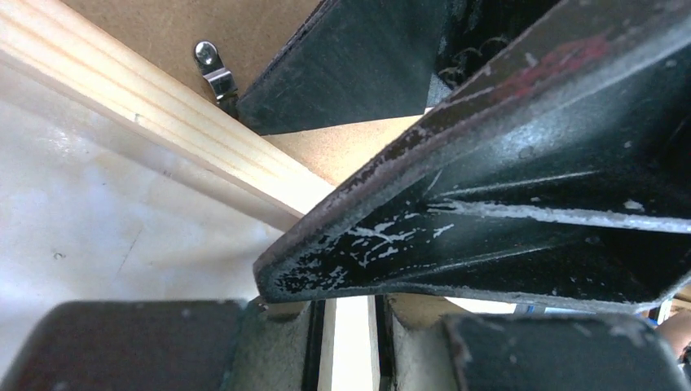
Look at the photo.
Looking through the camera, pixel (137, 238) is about 0.104 meters away.
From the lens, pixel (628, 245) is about 0.071 meters away.
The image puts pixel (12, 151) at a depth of 0.082 meters.
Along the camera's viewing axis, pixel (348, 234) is 0.060 meters out.
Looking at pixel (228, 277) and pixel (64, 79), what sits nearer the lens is pixel (64, 79).
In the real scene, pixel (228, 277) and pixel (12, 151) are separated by 0.070 meters, point to point.
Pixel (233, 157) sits 0.102 meters from the camera.
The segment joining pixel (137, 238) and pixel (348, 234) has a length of 0.078 meters.
